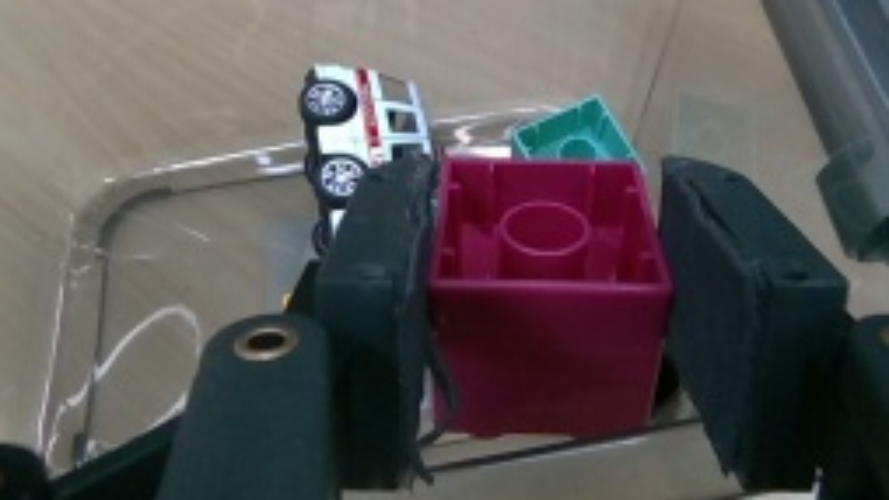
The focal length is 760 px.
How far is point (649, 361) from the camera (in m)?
0.097
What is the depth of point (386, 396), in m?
0.075
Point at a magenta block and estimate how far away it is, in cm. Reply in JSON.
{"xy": [547, 309], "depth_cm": 9.3}
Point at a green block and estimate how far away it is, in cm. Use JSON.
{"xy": [579, 131], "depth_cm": 24.8}
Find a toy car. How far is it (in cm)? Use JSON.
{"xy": [358, 127], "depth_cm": 22.9}
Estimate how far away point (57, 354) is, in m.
0.245
